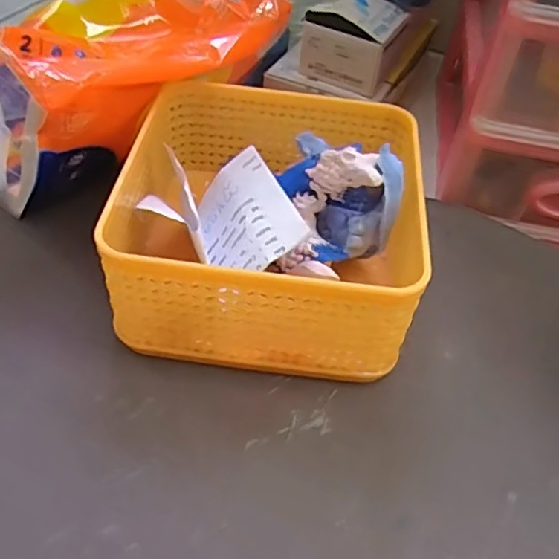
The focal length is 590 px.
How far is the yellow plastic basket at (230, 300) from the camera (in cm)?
28.4
